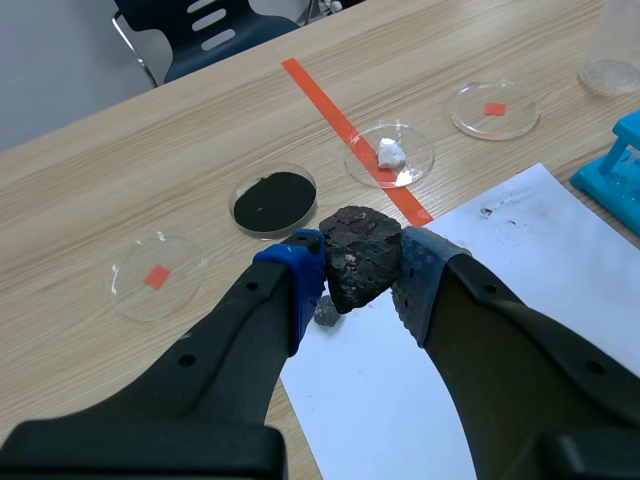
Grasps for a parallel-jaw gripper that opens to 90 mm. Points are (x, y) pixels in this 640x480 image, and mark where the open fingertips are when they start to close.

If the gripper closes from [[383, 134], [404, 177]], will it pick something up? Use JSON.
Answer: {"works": true}

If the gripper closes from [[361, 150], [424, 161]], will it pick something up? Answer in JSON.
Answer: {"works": true}

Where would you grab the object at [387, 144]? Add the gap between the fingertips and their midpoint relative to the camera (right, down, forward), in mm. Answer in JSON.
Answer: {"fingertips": [[367, 156], [415, 155]], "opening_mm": 48, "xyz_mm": [69, -92, 397]}

